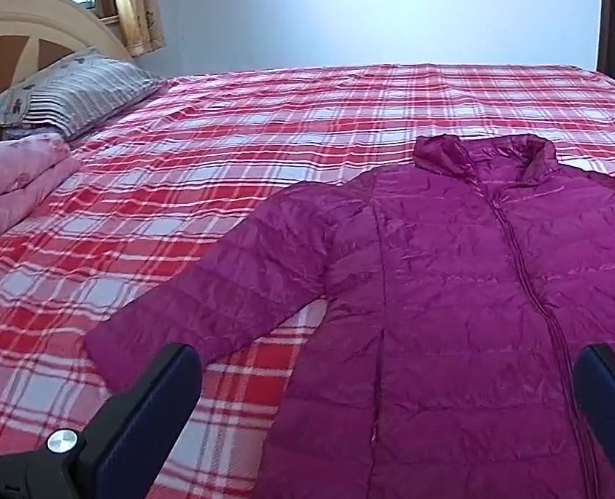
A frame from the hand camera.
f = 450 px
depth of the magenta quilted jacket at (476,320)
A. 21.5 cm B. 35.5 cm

B.

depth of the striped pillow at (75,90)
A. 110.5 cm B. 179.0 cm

A.

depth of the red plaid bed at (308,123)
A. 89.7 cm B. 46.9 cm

A.

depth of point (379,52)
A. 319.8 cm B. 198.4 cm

B.

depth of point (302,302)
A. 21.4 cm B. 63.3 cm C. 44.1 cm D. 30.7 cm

C.

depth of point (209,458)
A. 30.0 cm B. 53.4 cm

A.

